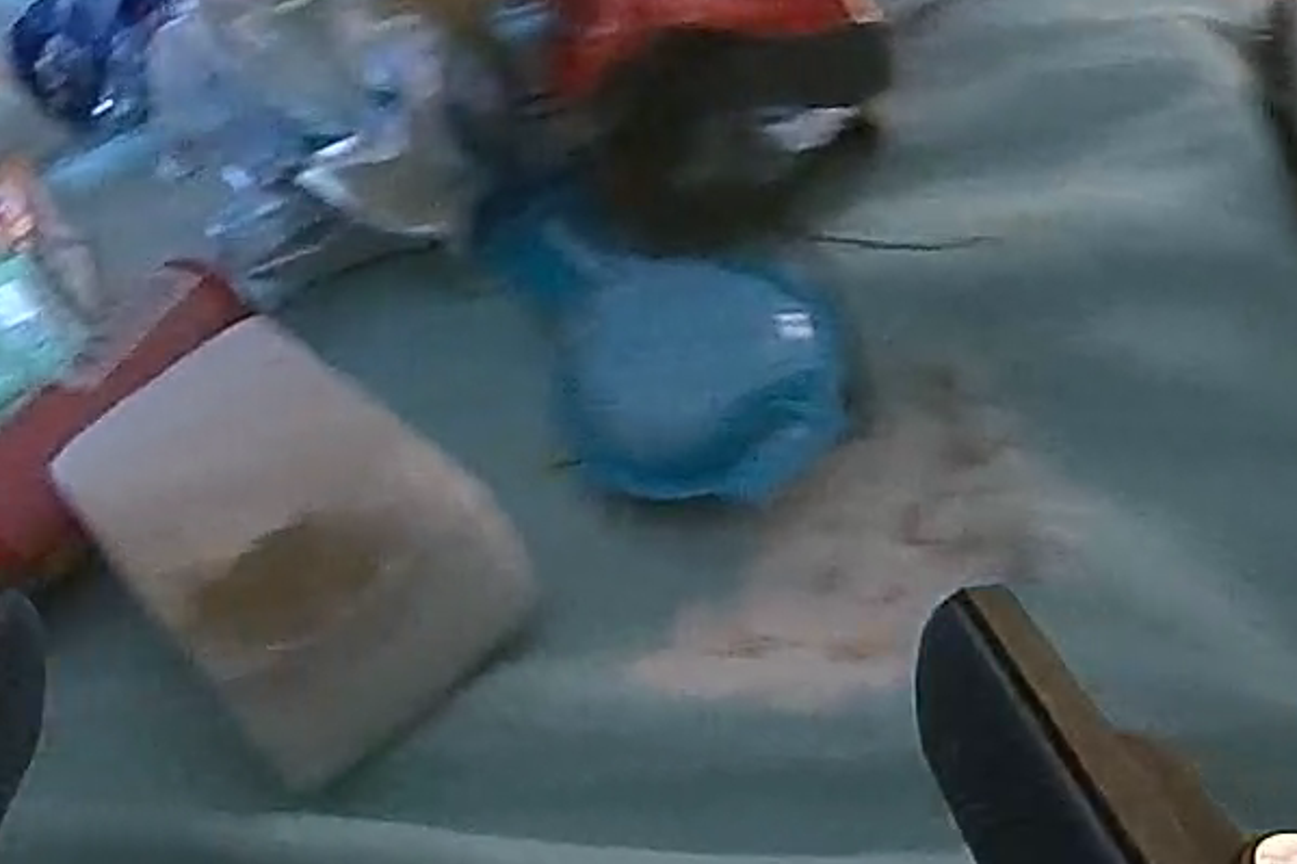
The blue toy sits, compared with the white block @ 293,551, to the right in the photo.
Sliding the blue toy over to the white block @ 293,551 would move it in the image in this vertical direction: down.
